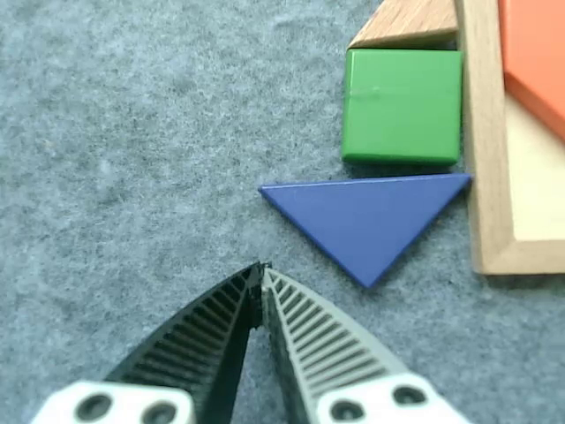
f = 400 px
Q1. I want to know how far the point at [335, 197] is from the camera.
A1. Roughly 0.118 m

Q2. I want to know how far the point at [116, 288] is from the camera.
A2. Roughly 0.130 m

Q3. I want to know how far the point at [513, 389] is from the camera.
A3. Roughly 0.119 m

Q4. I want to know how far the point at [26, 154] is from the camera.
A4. Roughly 0.135 m

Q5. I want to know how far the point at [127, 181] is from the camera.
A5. Roughly 0.132 m

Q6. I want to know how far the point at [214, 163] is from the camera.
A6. Roughly 0.131 m

